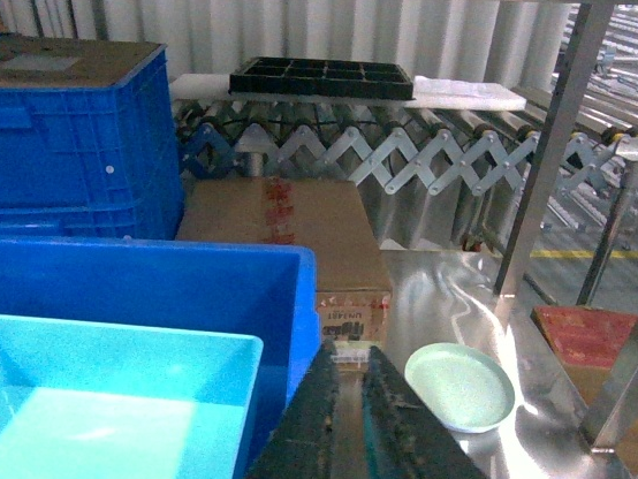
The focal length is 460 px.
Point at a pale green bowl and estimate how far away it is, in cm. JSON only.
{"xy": [460, 386], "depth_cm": 79.6}
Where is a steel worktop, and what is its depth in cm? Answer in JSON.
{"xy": [552, 453], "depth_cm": 68.6}
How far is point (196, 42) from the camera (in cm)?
156.8
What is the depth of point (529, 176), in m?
0.899
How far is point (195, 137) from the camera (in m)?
1.106
